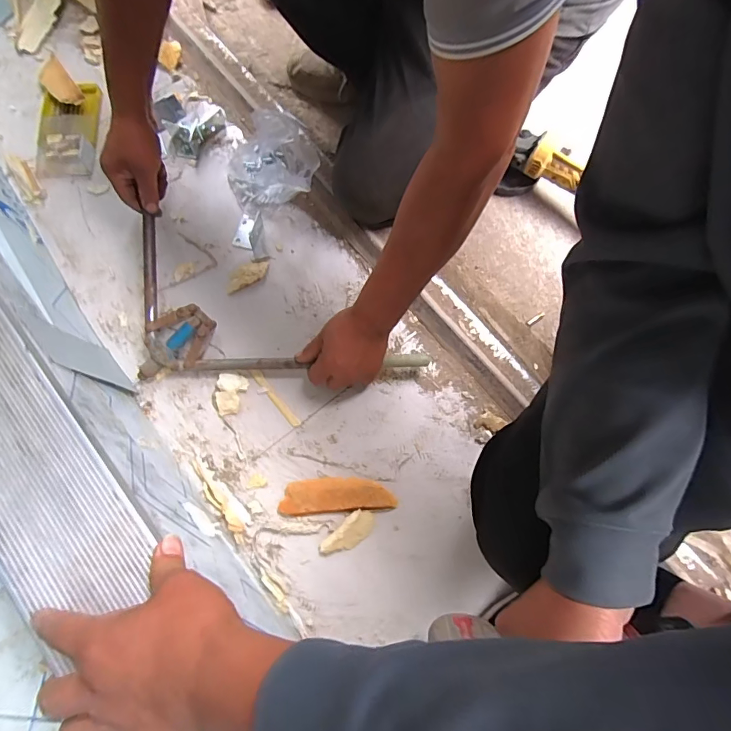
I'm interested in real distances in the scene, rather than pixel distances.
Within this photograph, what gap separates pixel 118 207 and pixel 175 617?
635 millimetres

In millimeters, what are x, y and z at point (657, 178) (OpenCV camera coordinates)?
(170, -109, 246)

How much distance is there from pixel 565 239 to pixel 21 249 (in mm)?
836

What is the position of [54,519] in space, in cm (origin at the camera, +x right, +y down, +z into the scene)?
(-25.5, 12.6, 34.5)

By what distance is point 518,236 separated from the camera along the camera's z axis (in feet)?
2.388

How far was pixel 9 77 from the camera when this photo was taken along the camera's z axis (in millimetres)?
718

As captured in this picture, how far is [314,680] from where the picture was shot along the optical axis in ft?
0.631

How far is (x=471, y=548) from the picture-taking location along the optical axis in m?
0.545

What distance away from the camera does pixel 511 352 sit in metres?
0.630

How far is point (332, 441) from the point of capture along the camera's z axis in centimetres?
57.7

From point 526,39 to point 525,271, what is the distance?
1.503 feet

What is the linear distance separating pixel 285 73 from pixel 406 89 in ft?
1.377

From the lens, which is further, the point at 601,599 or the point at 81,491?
the point at 81,491

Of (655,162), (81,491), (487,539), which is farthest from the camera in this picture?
(487,539)

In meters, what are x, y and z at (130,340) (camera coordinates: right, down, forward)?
(-0.336, -0.035, 0.603)

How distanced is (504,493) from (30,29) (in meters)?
1.067

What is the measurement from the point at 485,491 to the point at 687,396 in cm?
22.0

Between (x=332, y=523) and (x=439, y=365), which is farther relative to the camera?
(x=439, y=365)

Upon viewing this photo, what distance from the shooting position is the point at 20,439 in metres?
0.364

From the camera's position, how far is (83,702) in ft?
0.876

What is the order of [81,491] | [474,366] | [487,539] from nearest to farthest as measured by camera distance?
[81,491]
[487,539]
[474,366]

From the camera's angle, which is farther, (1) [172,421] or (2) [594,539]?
(1) [172,421]

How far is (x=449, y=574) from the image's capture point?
0.537 metres
